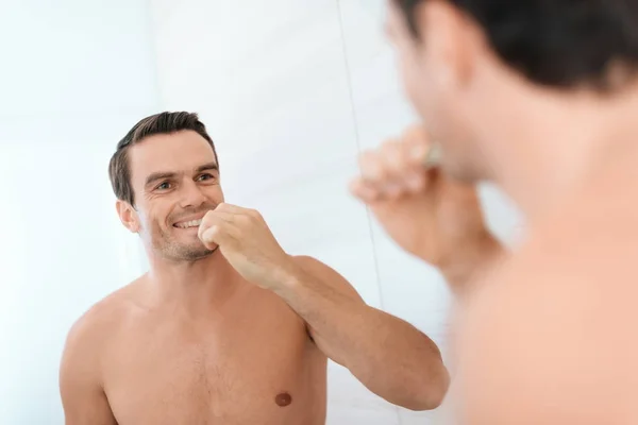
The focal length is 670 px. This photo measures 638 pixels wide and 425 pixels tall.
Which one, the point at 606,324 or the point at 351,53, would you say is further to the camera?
the point at 351,53

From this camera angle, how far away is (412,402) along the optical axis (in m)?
1.07

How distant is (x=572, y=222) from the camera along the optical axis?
1.15 ft

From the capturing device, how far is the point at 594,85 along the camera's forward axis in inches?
15.2

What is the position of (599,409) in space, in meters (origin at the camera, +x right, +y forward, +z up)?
(0.13, 0.32, -0.09)

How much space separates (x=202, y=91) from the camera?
2053 millimetres

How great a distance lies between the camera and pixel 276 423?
1253mm

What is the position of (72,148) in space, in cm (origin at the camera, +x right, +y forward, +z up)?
(-75, 204, 20)

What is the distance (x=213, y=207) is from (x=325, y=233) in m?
0.29

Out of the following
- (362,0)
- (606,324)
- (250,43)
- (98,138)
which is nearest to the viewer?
(606,324)

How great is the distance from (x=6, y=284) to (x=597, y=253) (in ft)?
6.10

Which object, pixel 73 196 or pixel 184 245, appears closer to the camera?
pixel 184 245

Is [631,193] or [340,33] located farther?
[340,33]

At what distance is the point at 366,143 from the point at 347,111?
9 centimetres

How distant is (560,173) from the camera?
41cm

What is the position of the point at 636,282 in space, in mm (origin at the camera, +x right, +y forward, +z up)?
(151, 318, -33)

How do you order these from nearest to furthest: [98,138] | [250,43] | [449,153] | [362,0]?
[449,153]
[362,0]
[250,43]
[98,138]

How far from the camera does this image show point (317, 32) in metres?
1.46

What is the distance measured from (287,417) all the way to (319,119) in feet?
2.07

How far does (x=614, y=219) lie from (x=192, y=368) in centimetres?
111

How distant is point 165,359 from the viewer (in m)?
1.35

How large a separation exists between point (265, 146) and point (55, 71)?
787 millimetres

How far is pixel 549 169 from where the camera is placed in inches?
16.3
